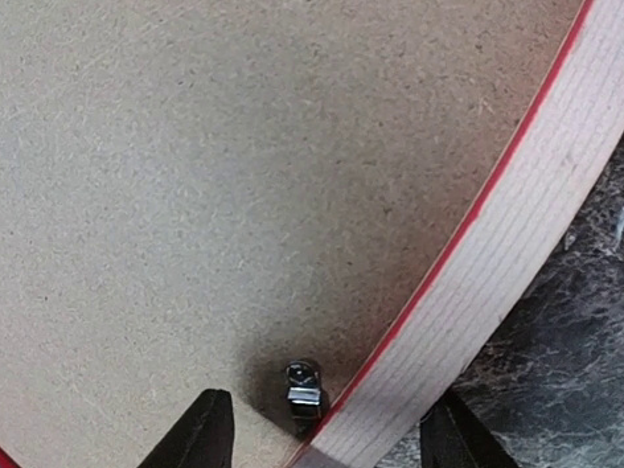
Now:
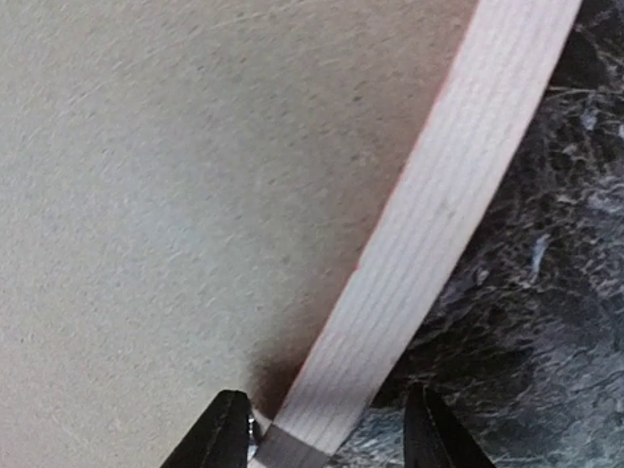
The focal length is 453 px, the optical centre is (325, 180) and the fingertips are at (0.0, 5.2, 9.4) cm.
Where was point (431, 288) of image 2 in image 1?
[547, 245]
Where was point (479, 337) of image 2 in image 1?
[559, 304]
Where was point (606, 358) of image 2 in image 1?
out of view
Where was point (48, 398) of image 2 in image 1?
[70, 364]
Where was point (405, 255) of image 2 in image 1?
[526, 206]
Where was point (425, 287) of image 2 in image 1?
[540, 243]
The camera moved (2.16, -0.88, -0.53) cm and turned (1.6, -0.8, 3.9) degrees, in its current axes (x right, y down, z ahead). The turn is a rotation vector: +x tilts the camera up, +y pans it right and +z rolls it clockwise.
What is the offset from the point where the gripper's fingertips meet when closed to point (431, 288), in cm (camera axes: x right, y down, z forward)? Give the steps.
Match in image 1: (547, 245)
Lens distortion: too large to triangulate
Depth ~ 8.0 cm
Right of the camera = (x - centre x) * depth / focal length = (431 - 325) * 8.0 / 453 = 1.9 cm
Down from the camera = (y - centre y) * depth / focal length = (288 - 180) * 8.0 / 453 = 1.9 cm
Offset = (right, down, depth) - fingertips = (1.9, 1.9, 8.0) - (0.0, 5.2, 9.4) = (1.9, -3.3, -1.4) cm
Between the fingers? no
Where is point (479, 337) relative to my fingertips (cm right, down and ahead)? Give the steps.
Match in image 1: (559, 304)
Lens distortion: too large to triangulate
Depth ~ 9.6 cm
Right of the camera ~ 3.5 cm
Down from the camera ~ 3.6 cm
Offset = (right, down, depth) - fingertips = (3.5, 3.6, 9.6) - (0.0, 5.2, 9.4) = (3.5, -1.6, 0.2) cm
Between the fingers? maybe
